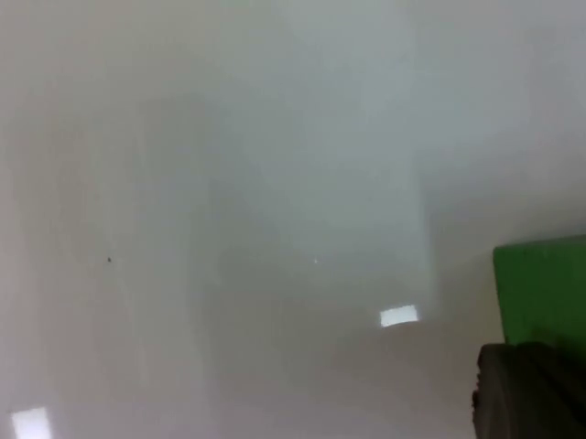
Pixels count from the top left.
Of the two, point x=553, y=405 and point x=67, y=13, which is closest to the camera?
point x=553, y=405
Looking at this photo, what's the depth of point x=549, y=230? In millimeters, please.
150
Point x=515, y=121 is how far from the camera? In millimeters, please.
150
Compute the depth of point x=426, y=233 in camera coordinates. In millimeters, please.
146
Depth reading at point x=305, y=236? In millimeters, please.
141
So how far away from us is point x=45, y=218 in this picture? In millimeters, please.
134
